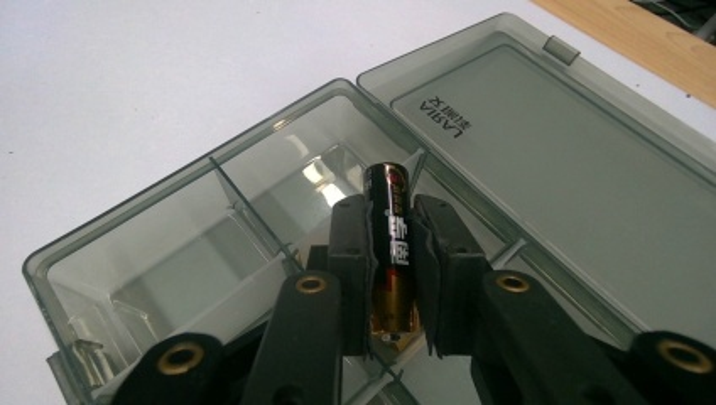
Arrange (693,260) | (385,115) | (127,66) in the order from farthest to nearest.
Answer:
(127,66) > (693,260) > (385,115)

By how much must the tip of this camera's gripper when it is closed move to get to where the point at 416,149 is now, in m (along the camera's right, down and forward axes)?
(0.014, -0.029, 0.028)

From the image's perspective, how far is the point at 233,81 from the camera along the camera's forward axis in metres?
0.207

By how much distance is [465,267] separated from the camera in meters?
0.071

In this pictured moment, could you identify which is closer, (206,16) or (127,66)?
(127,66)

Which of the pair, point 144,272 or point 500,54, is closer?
point 144,272

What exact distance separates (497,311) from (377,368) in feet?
0.173

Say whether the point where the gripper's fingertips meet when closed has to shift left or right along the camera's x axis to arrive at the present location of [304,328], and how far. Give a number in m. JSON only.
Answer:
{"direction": "left", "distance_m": 0.017}

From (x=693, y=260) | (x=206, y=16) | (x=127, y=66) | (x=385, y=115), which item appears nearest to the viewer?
(x=385, y=115)

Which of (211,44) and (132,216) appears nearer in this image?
(132,216)

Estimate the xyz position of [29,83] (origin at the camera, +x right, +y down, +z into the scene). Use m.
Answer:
(-0.179, -0.066, 0.199)

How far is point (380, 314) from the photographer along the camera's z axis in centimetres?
8.6

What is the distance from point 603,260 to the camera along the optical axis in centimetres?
16.4

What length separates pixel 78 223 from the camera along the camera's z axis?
163 millimetres

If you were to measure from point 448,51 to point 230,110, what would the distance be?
0.419 feet

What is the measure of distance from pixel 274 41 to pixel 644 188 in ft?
0.724

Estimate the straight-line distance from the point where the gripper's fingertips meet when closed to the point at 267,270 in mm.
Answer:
39

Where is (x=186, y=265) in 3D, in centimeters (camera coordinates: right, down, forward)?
(-7.3, 2.7, 15.6)

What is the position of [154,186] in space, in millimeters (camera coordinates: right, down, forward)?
(-71, -6, 128)

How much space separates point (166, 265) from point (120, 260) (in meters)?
0.019

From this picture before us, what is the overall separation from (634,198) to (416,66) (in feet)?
0.425

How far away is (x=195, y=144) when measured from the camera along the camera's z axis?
0.186 meters

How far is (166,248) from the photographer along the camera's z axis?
0.154 meters

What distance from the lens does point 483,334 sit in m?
0.070

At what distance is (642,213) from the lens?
0.582ft

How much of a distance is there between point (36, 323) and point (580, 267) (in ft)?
0.743

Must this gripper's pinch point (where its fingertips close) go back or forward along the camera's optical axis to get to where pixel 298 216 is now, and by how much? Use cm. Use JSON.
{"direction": "forward", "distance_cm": 5.7}
